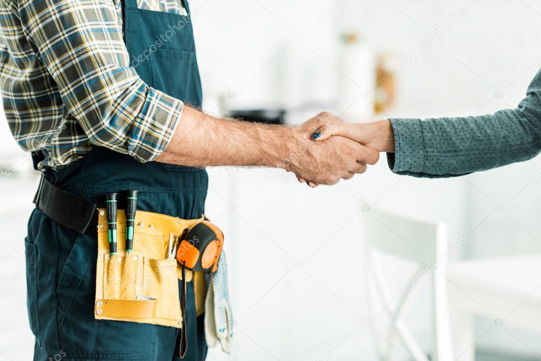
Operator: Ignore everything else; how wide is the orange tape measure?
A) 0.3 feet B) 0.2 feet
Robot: B
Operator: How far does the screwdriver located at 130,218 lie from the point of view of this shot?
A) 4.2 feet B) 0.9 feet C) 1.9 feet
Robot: A
